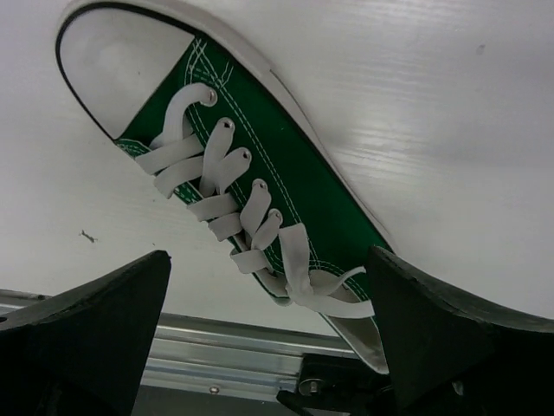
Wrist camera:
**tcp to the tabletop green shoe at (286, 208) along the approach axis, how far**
That'd be 3.5 centimetres.

